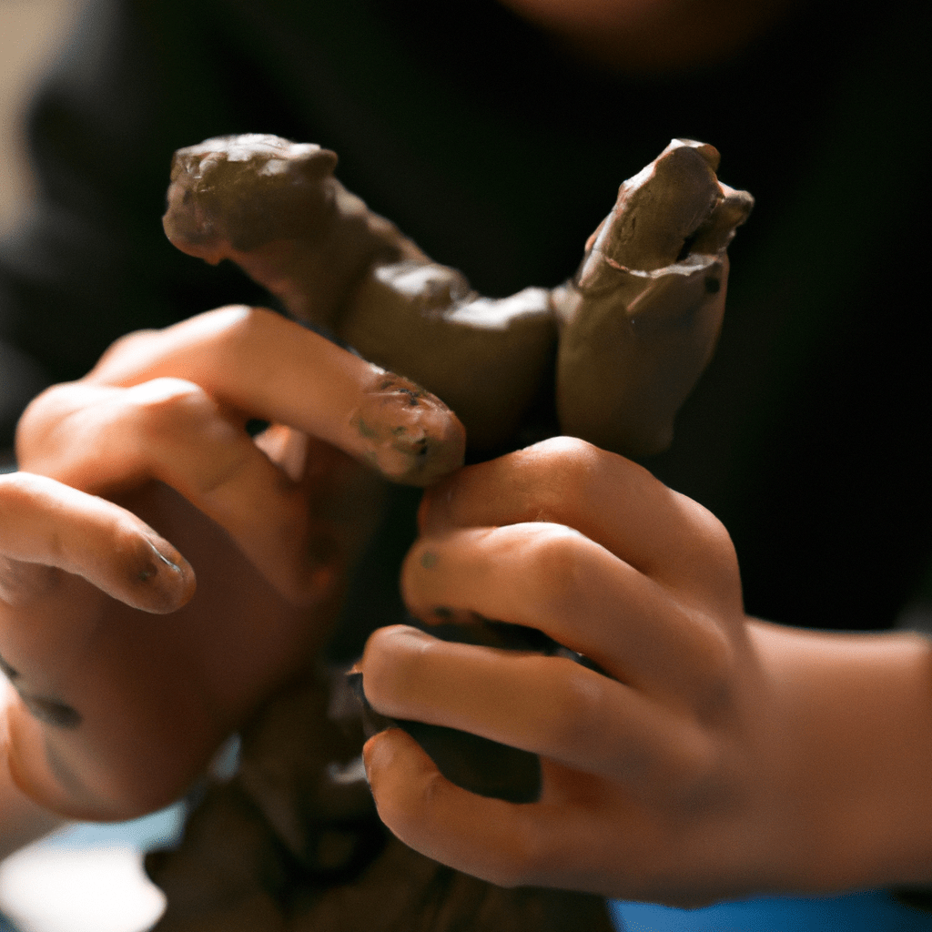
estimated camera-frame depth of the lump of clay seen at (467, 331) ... 0.220 m.
